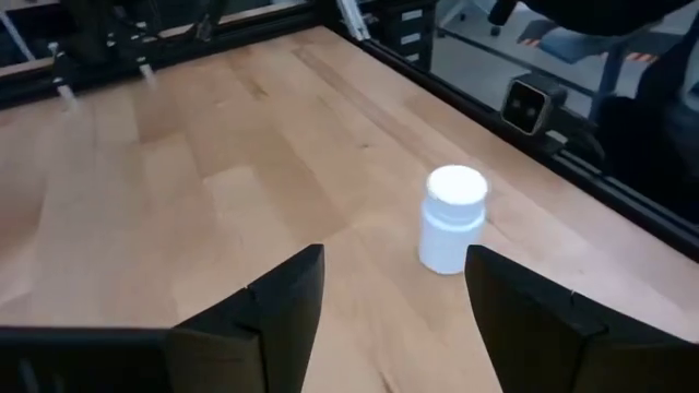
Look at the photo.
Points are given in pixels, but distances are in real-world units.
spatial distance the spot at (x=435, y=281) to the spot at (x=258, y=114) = 29 cm
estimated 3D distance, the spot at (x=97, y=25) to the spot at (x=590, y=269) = 62 cm
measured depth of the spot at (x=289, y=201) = 31 cm
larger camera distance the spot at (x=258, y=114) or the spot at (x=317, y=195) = the spot at (x=258, y=114)
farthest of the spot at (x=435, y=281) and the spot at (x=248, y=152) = the spot at (x=248, y=152)
